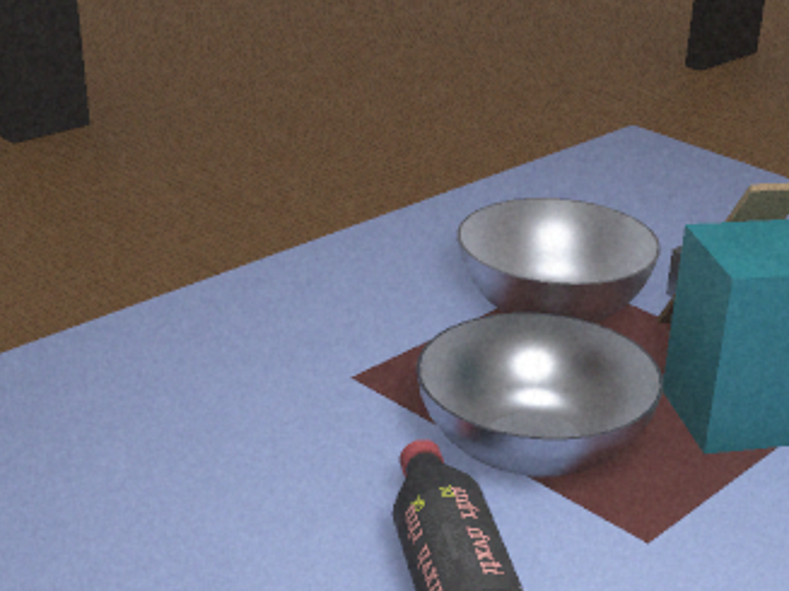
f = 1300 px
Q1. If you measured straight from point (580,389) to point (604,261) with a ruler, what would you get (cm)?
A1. about 22.6 cm

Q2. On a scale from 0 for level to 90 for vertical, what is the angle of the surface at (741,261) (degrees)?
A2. about 0°

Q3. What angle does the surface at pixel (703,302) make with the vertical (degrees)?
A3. about 0°

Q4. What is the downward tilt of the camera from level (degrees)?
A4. about 27°

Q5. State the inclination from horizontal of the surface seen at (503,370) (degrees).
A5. about 49°

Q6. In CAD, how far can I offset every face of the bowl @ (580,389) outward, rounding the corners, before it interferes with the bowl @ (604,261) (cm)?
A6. about 4.4 cm

